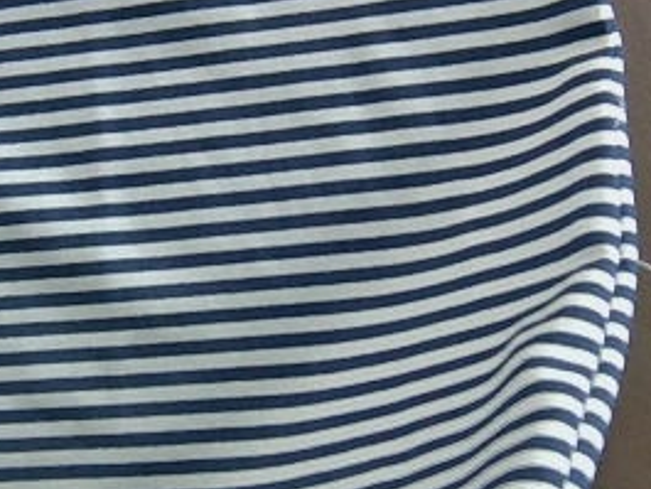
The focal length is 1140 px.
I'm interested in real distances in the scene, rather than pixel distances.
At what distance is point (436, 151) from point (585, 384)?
6.1 cm

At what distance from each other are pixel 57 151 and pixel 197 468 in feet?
0.249

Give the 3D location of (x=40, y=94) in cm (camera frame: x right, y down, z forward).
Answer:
(-6.4, -3.4, 25.4)

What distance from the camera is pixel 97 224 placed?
0.247 metres

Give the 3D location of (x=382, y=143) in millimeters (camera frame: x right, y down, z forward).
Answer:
(12, -21, 242)

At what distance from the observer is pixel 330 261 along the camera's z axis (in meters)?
0.242

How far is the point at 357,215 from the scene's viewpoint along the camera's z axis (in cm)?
24.2

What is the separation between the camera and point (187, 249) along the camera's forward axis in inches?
9.61

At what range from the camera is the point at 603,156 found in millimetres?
228

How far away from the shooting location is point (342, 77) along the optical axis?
0.245 meters

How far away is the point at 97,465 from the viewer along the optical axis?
0.243 metres

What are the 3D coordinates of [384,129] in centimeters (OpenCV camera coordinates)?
(1.3, -2.5, 24.2)

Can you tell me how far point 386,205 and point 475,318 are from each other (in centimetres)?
3.1

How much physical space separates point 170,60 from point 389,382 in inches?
3.35

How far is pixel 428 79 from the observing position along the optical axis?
0.242 meters

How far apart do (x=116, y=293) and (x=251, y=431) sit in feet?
0.136

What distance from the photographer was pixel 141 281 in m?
0.244
